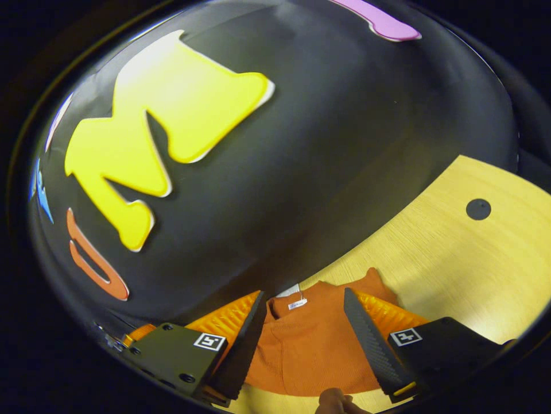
more distant of point [368, 175] / the white label at [297, 305]: white label at [297, 305]
point [167, 225] or point [296, 125] farther away: point [167, 225]
sensor-to-point [235, 178] distance (cm): 25
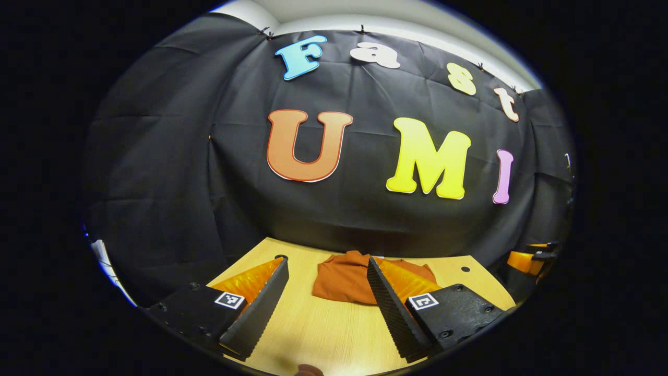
point [325, 292] or point [451, 159] farther away: point [451, 159]
sensor-to-folded garment at [342, 277] distance (cm): 51
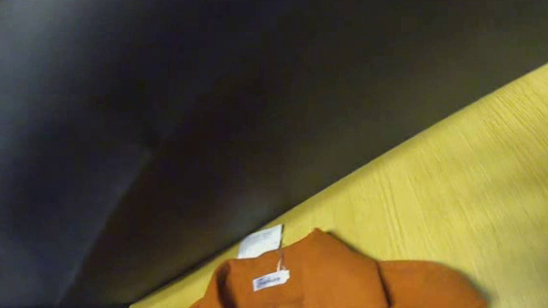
point [435, 248] or point [175, 160] farther away: point [175, 160]
sensor-to-point [298, 168] distance (cm): 29
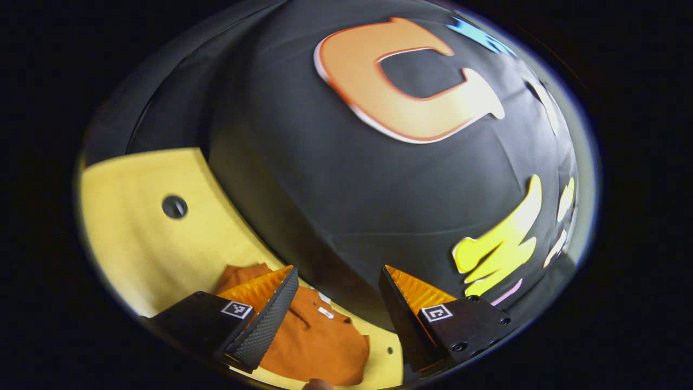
the small white label at [325, 311] or point [434, 209] farther away: small white label at [325, 311]
sensor-to-point [485, 222] distance (cm): 24
